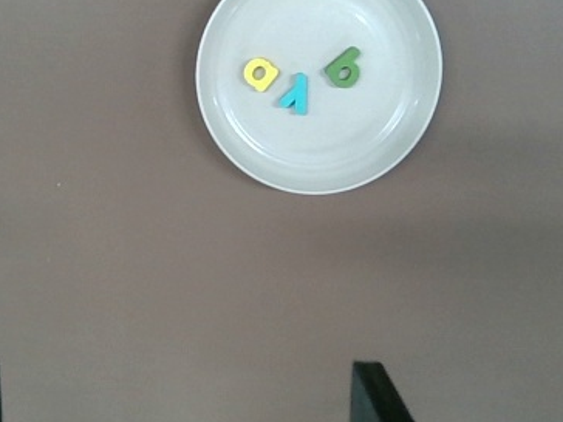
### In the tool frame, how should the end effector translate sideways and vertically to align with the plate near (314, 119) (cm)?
right 9.4 cm, up 5.1 cm

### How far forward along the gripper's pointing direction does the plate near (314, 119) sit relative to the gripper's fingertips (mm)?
roughly 354 mm

